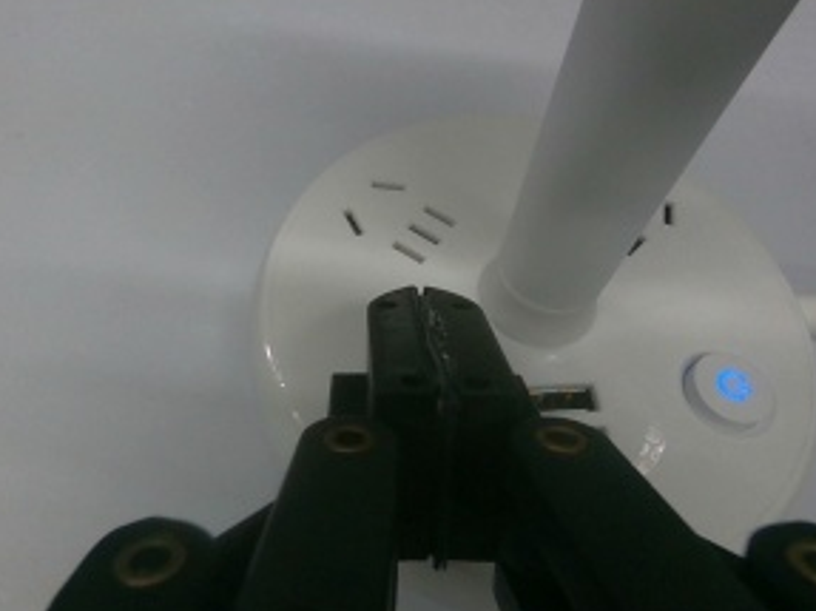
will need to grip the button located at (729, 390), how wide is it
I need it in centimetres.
about 1.7 cm
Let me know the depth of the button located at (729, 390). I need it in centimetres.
about 11.9 cm
